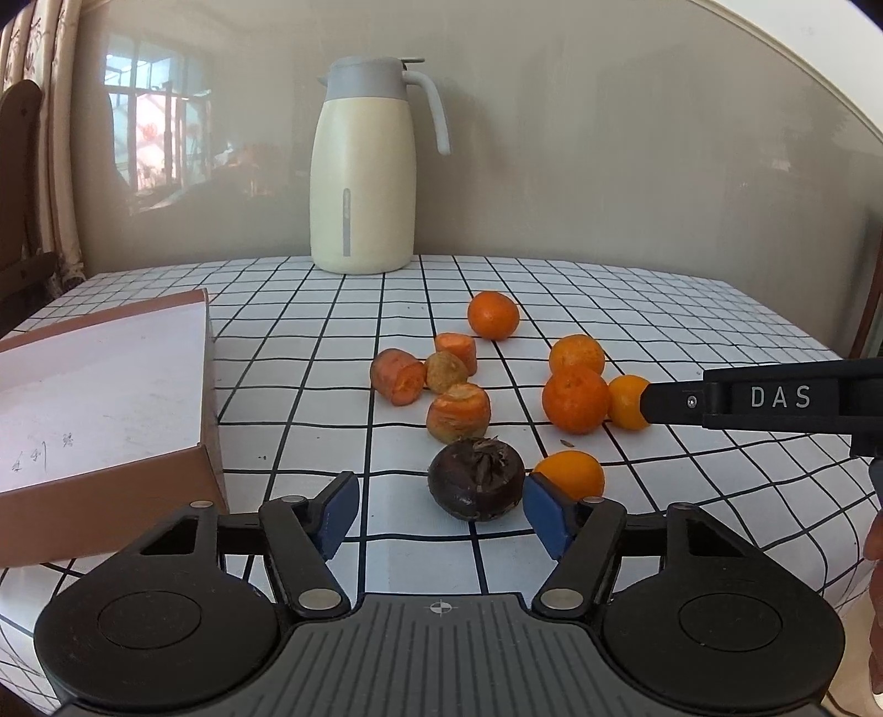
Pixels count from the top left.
**Question:** With axes x right, y up, z backward, give the vector in mm that goes from the camera to the cream thermos jug.
**Answer:** (-88, 237, -414)

